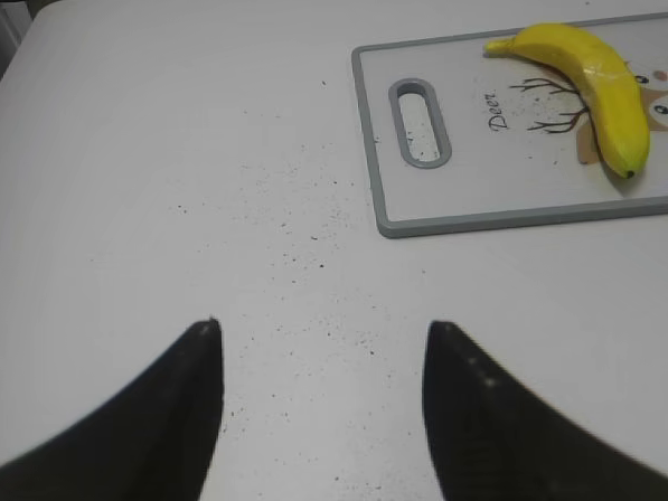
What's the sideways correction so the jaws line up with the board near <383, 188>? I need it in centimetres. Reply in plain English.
Roughly 5.0 centimeters to the right for the board near <383, 188>.
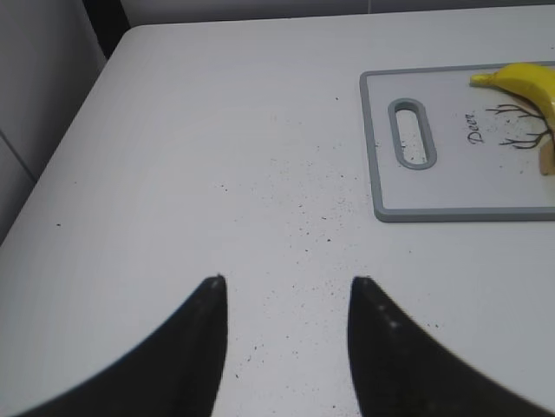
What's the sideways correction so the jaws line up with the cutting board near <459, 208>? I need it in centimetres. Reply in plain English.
Roughly 16.0 centimeters to the right for the cutting board near <459, 208>.
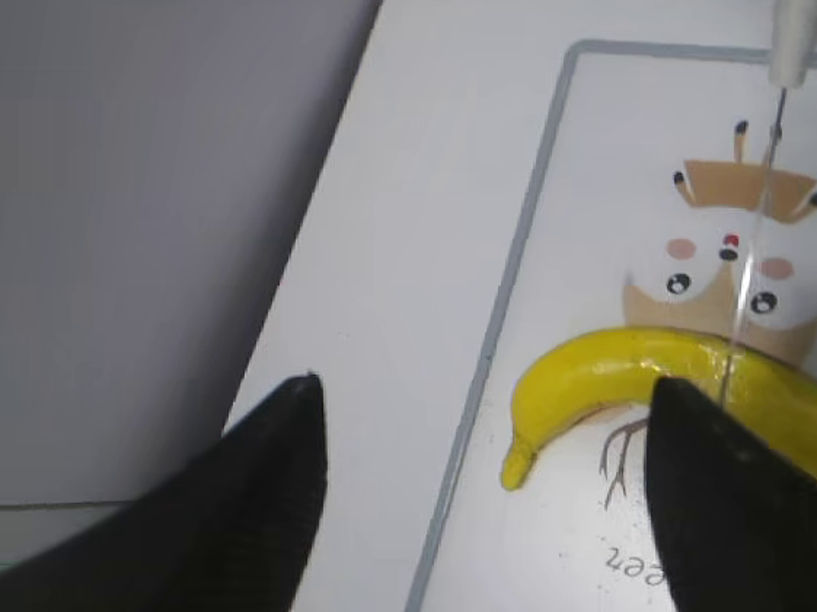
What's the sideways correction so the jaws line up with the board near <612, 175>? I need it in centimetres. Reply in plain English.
Roughly 7.0 centimeters to the right for the board near <612, 175>.
